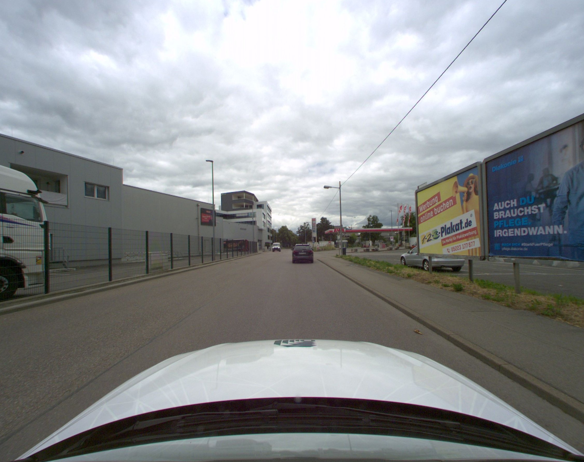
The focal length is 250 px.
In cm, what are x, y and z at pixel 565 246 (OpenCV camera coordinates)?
(535, 30, 496)

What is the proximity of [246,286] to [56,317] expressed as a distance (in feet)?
17.3

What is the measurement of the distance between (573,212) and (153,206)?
132ft

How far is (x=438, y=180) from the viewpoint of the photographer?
922cm

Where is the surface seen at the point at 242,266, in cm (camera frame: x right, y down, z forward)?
(-376, 265, 1887)

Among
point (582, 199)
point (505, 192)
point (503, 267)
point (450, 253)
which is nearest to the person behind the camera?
point (582, 199)

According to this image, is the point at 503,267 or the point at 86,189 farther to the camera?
the point at 86,189

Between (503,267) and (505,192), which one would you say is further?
(503,267)

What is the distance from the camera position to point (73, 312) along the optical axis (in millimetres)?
5876

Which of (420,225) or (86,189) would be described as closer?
(420,225)

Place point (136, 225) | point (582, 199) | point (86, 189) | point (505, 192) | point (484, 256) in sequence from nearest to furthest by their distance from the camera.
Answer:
1. point (582, 199)
2. point (505, 192)
3. point (484, 256)
4. point (86, 189)
5. point (136, 225)

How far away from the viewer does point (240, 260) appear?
26215 millimetres

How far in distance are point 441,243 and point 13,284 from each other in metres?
13.2

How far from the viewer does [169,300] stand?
282 inches

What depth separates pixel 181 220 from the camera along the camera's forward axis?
134ft

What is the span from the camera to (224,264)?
21.7 m

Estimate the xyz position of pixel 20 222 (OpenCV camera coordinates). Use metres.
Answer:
(-7.75, -0.23, 7.19)

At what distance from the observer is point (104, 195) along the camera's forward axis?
80.5 feet

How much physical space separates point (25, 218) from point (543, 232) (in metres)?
13.4

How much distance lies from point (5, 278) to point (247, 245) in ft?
107

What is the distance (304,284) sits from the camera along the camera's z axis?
9818mm

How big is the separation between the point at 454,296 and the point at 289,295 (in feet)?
14.7

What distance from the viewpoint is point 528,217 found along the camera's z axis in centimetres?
578
